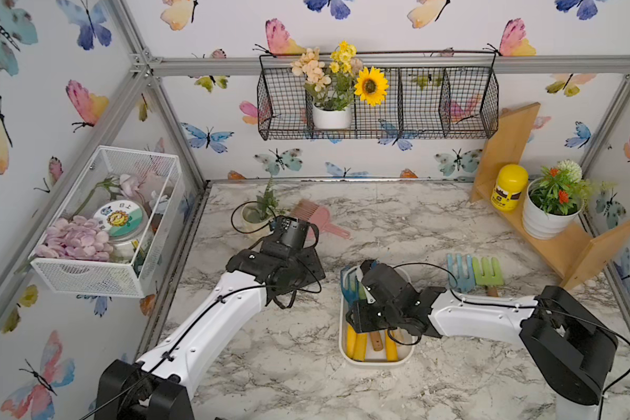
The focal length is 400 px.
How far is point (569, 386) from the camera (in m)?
0.49
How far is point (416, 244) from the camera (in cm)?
108.8
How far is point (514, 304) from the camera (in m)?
0.55
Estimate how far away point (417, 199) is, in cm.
119.3
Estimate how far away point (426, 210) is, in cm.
116.7
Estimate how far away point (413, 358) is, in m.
0.89
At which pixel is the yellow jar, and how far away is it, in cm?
(512, 178), 99.5 cm
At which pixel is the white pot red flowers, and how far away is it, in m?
(554, 198), 0.885 m
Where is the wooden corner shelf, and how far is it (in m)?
(569, 258), 0.956 m
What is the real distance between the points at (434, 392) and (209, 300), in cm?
54.1
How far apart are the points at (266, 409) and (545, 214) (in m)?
0.73
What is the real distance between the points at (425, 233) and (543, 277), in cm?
32.6
